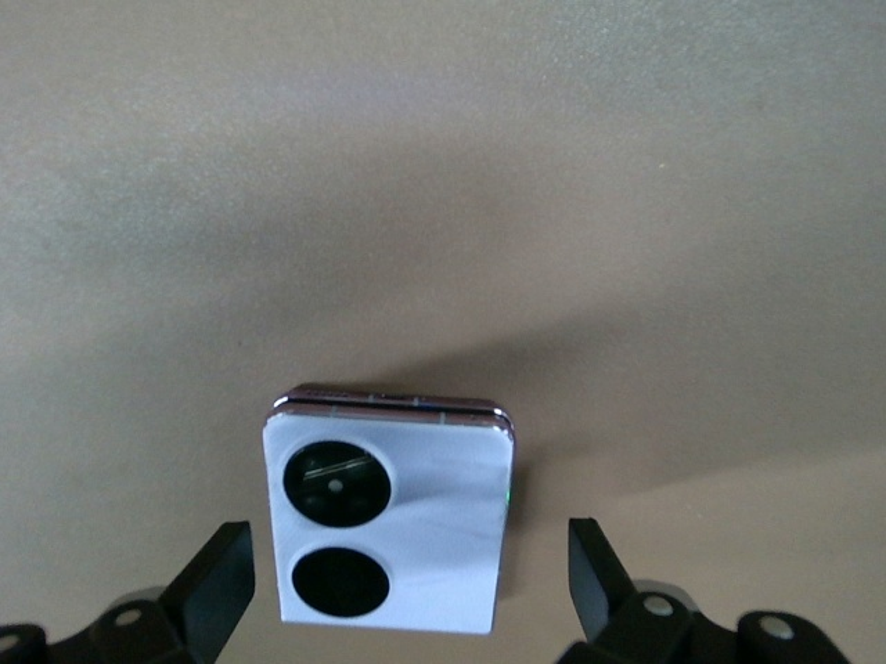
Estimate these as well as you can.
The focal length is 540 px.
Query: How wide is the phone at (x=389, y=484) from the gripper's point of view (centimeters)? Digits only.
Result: 7.2
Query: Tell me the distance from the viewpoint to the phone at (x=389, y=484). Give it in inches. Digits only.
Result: 6.2
